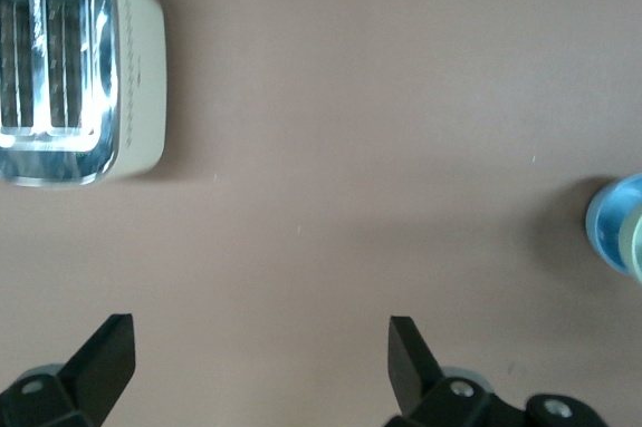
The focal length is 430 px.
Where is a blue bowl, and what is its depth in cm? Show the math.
Location: (609, 210)
Endpoints: (606, 261), (617, 182)
Size in pixels = sqrt((617 - 606)^2 + (261 - 182)^2) = 80 px
Actual size: about 10.2 cm
Depth = focal length * actual size / size in pixels = 430 * 10.2 / 80 = 54.8 cm
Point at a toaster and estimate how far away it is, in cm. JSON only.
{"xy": [67, 34], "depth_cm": 46.3}
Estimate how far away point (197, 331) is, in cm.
63.5
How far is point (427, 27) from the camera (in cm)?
58.5
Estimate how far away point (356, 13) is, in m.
0.587
